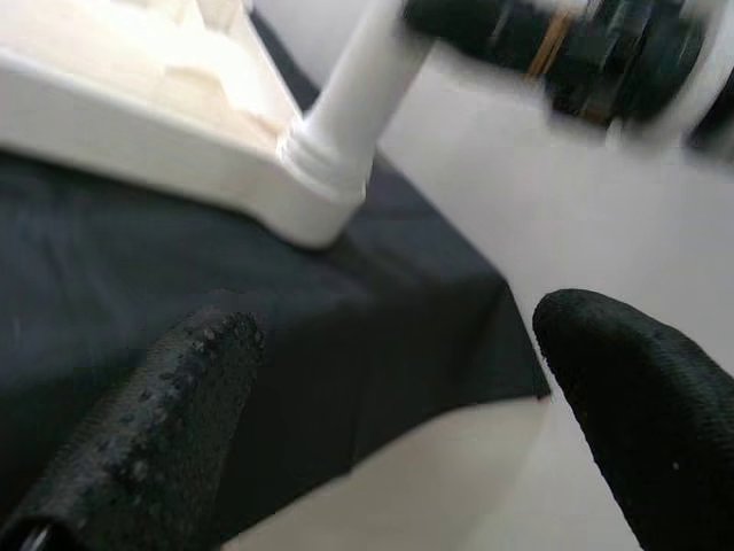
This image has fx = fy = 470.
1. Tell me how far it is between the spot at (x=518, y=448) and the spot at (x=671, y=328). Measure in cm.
33.6 centimetres
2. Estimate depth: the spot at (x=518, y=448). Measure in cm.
37.7 centimetres
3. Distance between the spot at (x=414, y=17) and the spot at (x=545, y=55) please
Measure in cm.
4.9 centimetres
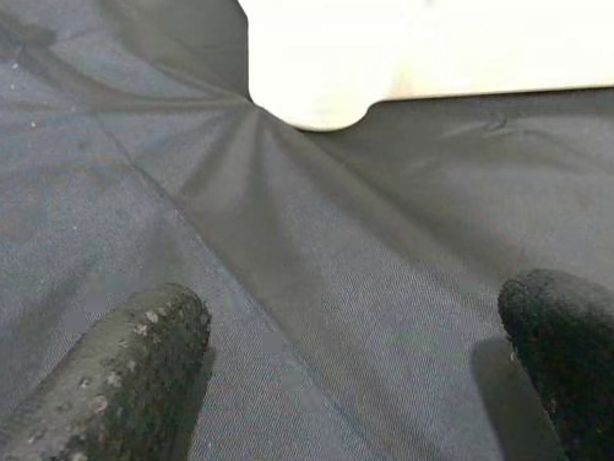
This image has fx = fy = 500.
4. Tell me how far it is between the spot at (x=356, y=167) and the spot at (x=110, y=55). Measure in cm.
10.4 centimetres
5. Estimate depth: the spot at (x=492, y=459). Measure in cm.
9.9 centimetres
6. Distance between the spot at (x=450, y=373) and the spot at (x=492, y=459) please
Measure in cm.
2.1 centimetres
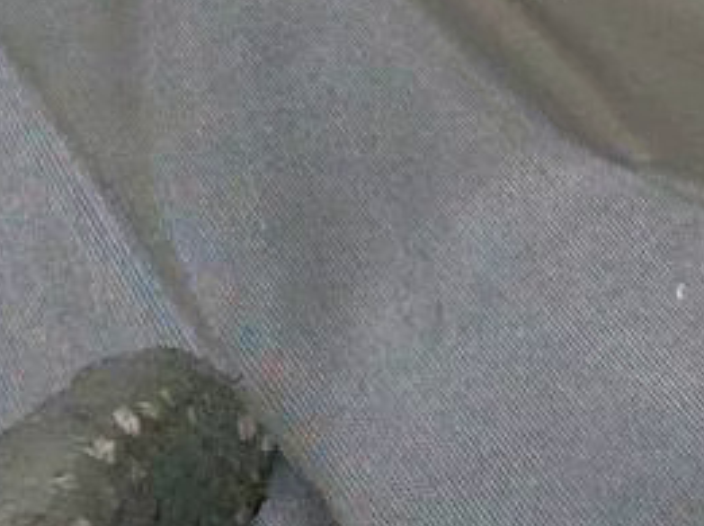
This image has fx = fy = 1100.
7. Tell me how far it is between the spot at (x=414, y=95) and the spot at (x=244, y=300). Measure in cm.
3.3 centimetres
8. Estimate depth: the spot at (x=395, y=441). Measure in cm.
10.0 centimetres
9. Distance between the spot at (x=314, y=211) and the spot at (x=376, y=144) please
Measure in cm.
1.2 centimetres
